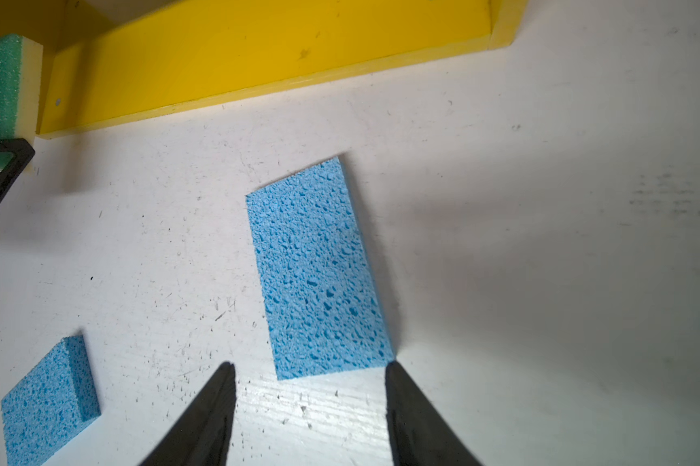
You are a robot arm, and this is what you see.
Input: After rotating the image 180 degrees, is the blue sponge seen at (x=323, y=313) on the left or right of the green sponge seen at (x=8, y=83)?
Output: left
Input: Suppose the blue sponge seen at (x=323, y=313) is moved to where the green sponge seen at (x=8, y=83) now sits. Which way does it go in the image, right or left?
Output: left
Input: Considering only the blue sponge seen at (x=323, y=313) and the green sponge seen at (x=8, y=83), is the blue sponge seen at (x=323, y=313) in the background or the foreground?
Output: the foreground
